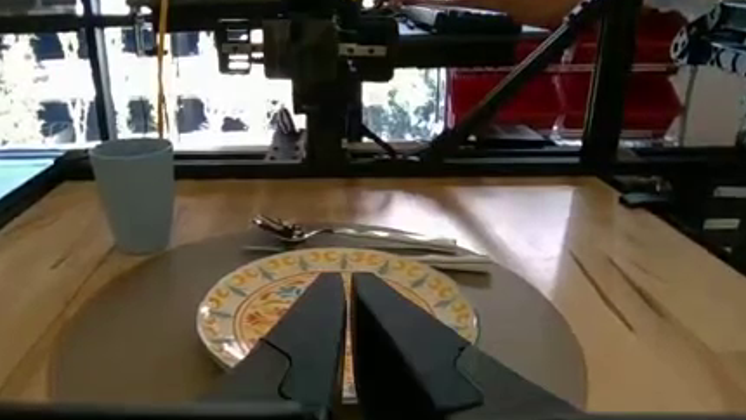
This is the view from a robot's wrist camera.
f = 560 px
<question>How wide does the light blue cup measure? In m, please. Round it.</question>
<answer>about 0.07 meters</answer>
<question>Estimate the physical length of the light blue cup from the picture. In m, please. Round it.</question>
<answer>about 0.12 meters</answer>
